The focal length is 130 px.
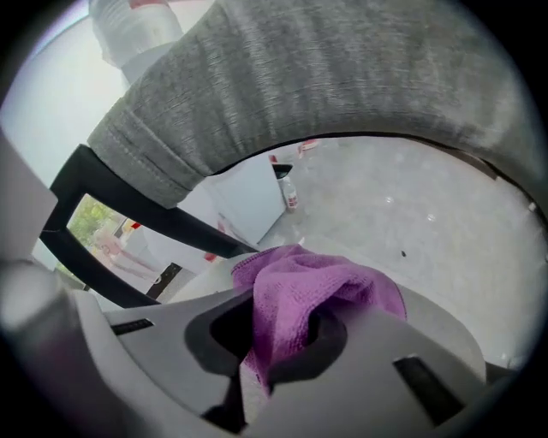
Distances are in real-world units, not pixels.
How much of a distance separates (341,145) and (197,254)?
139.4cm

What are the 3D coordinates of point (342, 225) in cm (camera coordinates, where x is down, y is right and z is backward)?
(1.5, 35.0, -59.8)

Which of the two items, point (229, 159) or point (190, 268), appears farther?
point (190, 268)

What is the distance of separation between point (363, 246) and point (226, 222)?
61.0 cm

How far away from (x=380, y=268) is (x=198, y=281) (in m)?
0.623

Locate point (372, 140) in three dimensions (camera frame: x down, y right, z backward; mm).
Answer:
(-851, 1044, -1018)

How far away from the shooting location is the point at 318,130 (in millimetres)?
92

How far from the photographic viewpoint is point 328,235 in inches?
23.31

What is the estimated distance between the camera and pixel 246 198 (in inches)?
20.05

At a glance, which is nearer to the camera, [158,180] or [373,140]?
[158,180]

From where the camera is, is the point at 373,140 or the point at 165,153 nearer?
the point at 165,153

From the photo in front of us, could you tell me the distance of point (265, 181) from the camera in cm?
55.7

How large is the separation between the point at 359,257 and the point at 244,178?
1.884 feet

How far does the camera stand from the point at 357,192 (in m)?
0.687

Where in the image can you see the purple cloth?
(294, 295)

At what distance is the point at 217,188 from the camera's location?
0.401 meters

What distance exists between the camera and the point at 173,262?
0.357 m

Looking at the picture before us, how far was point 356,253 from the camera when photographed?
19.63 inches
